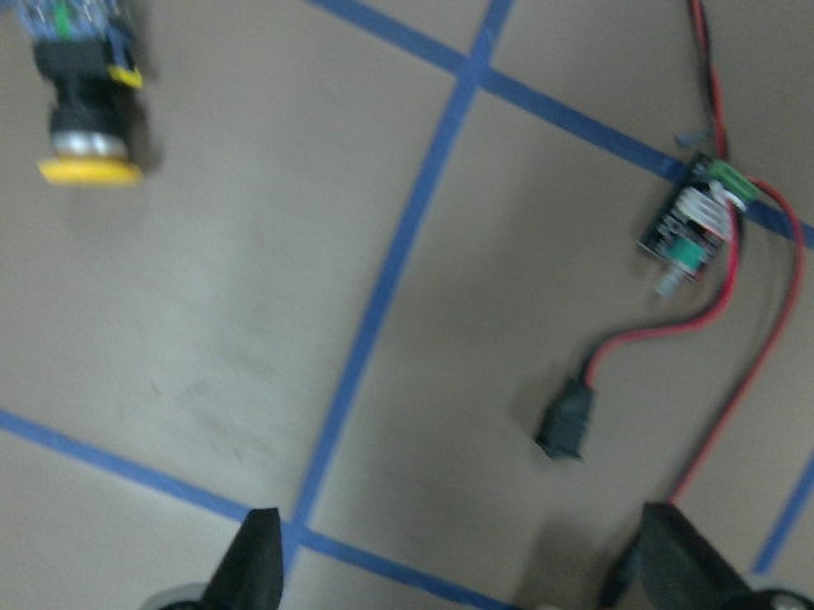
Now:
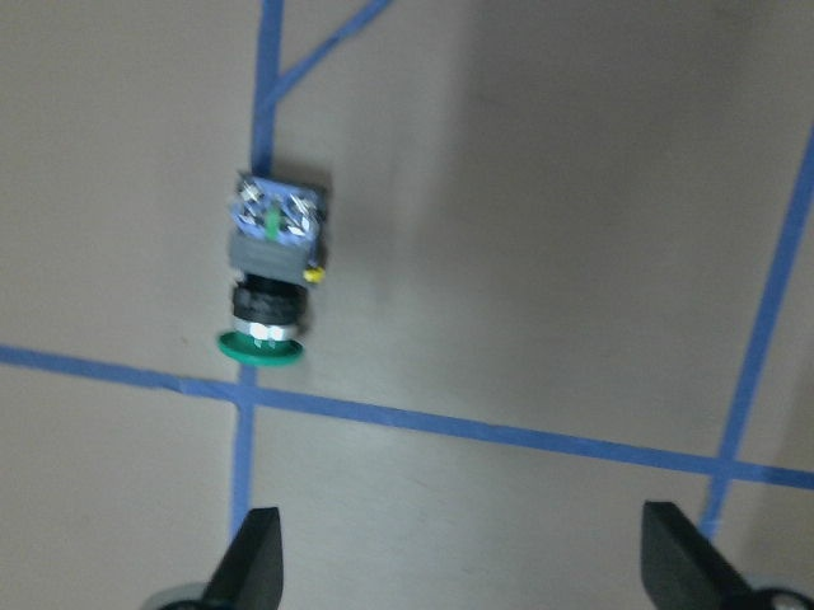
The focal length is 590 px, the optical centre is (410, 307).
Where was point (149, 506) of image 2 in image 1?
out of view
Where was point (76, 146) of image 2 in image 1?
out of view
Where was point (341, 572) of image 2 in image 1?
out of view
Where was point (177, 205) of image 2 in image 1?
out of view
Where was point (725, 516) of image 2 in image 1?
out of view
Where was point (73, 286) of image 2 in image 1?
out of view
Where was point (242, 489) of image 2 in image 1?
out of view
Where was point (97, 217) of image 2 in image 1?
out of view
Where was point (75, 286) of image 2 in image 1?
out of view
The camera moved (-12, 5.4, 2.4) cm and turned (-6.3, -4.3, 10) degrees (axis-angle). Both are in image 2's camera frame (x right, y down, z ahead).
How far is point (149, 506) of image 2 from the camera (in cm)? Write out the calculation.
Same point in image 1: out of view, so can't triangulate
Depth ≈ 30.8 cm
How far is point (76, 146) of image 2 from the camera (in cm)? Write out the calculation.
Same point in image 1: out of view, so can't triangulate
Depth ≈ 26.0 cm
